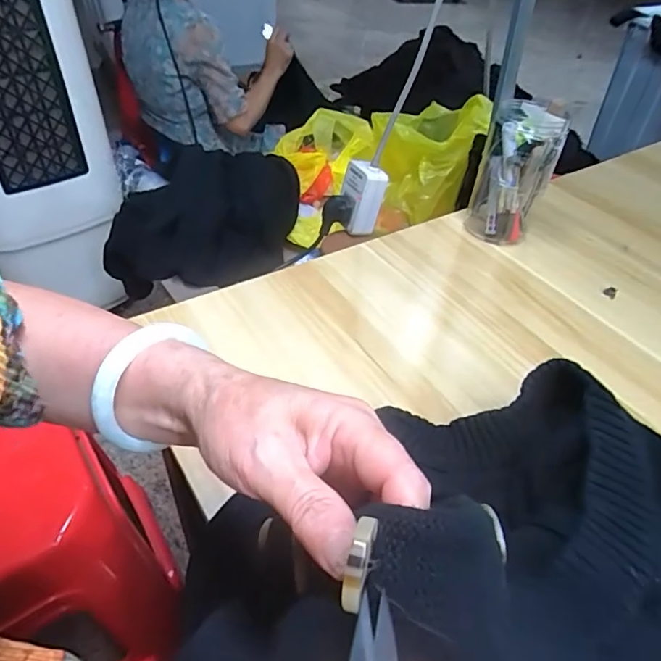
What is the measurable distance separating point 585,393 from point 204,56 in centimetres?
129.6

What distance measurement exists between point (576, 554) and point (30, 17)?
3.909ft

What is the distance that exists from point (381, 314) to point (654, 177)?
55.9 cm

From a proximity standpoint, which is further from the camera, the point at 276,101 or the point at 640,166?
the point at 276,101

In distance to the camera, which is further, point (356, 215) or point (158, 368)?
point (356, 215)

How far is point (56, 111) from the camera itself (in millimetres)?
1050

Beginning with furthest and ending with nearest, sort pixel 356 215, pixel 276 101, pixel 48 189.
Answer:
pixel 276 101, pixel 48 189, pixel 356 215

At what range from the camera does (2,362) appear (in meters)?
0.216

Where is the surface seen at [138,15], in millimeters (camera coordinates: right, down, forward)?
(-507, -829, 1328)

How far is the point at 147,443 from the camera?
27.0 cm

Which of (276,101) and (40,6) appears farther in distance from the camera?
(276,101)

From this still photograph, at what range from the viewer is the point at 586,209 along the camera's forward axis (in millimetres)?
698

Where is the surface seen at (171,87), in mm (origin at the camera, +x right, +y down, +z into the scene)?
(-423, -646, 1340)

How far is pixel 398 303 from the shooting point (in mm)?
555

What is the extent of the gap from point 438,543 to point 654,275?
59.7cm

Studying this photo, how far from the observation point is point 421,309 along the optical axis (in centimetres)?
55.0

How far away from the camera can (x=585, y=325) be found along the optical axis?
542 mm

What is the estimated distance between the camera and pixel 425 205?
0.797 meters

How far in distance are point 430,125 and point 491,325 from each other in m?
0.489

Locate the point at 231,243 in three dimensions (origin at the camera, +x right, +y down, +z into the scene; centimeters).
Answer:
(-16.3, -14.3, 83.3)

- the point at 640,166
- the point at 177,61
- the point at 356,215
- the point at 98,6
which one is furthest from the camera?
the point at 98,6

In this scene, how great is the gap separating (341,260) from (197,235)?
1.128ft

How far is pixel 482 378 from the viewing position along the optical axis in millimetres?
476
